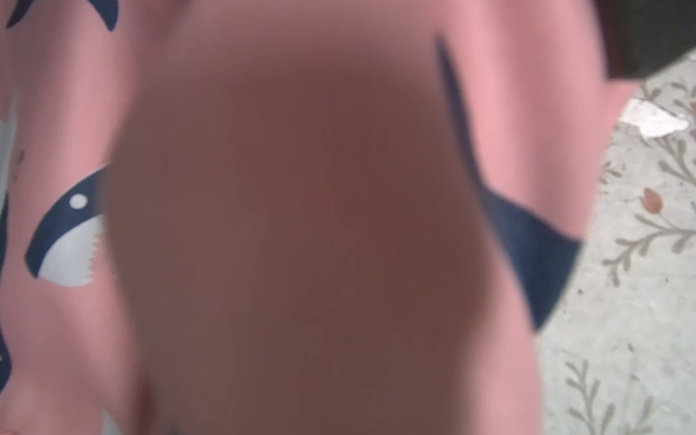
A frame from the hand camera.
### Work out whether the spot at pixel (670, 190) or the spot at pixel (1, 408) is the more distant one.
the spot at pixel (1, 408)

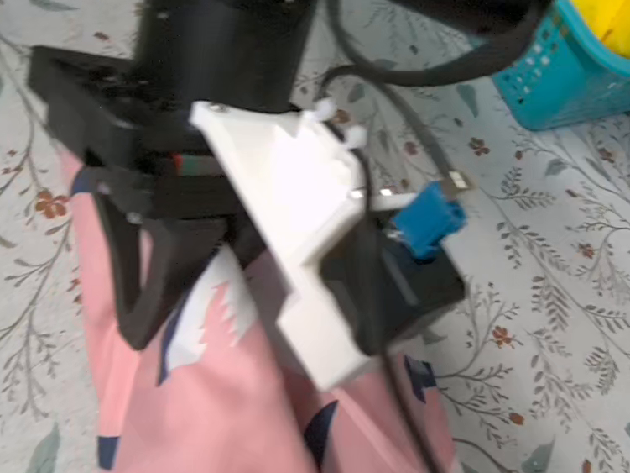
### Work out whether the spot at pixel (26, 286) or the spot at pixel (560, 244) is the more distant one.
the spot at pixel (560, 244)

